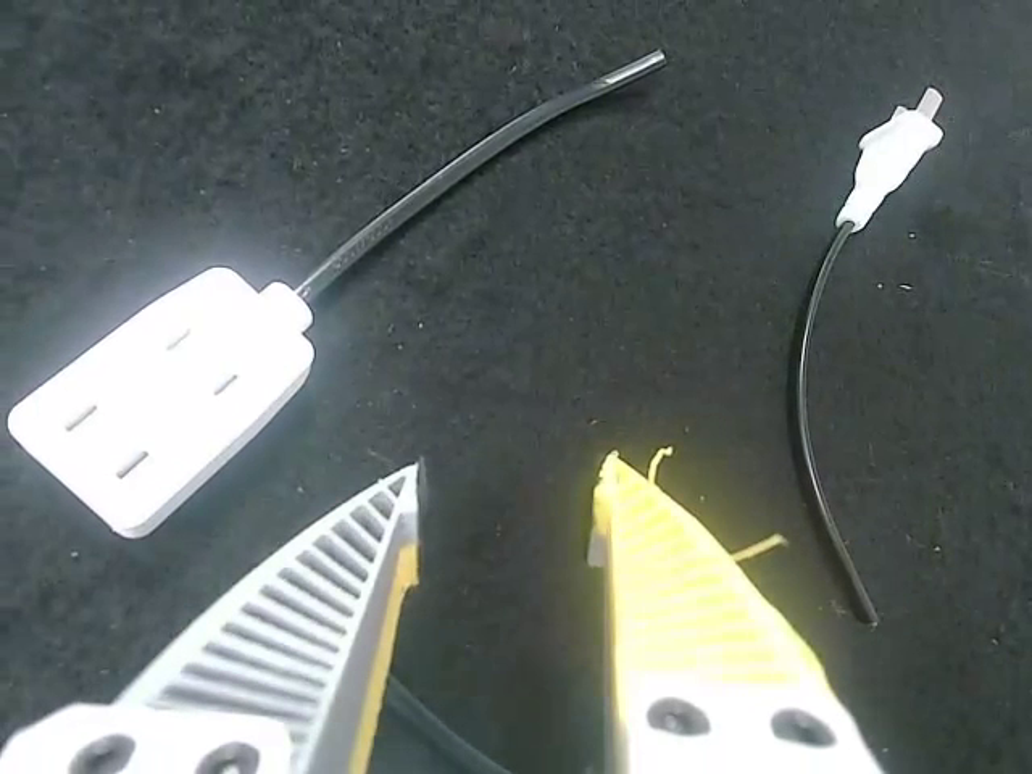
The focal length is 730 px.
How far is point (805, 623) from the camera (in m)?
0.192
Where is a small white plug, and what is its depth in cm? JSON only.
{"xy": [894, 145], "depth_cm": 23.6}
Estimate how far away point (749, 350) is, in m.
0.211
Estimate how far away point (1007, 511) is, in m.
0.226
